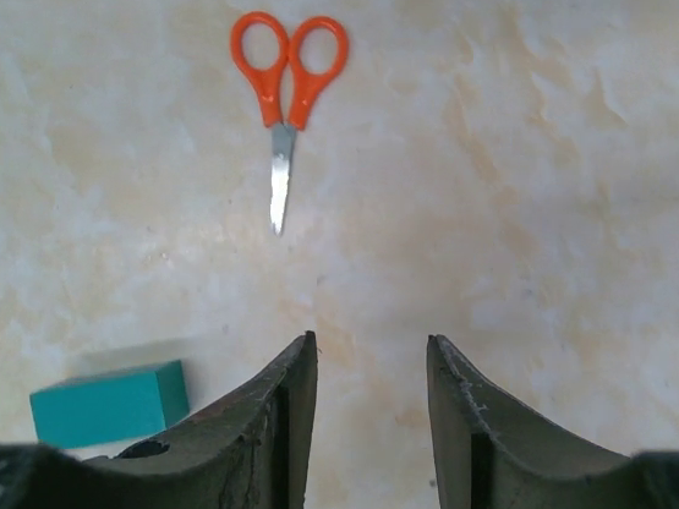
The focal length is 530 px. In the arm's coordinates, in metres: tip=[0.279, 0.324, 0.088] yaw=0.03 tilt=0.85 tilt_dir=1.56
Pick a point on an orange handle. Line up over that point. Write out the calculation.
Orange handle: pixel (264, 77)
Going straight down, the gripper lands at: (365, 321)
Gap right in the picture ≈ -0.043 m
Gap up in the picture ≈ 0.101 m
Picture right, in the arm's axes = (cos(yaw), sin(yaw)) = (cos(0.03), sin(0.03)) = (1.000, 0.030)
Picture up, in the arm's axes = (-sin(yaw), cos(yaw)) = (-0.030, 1.000)
Move = gap right × picture right + gap up × picture up = -0.043 × (1.000, 0.030) + 0.101 × (-0.030, 1.000) = (-0.046, 0.100) m
Goal = tip + move = (0.279, 0.324) + (-0.046, 0.100) = (0.233, 0.424) m
Length of the move = √((-0.046)² + 0.100²) = 0.110 m
Lined up already (within 0.02 m)? 0.110 ≥ 0.02, so no
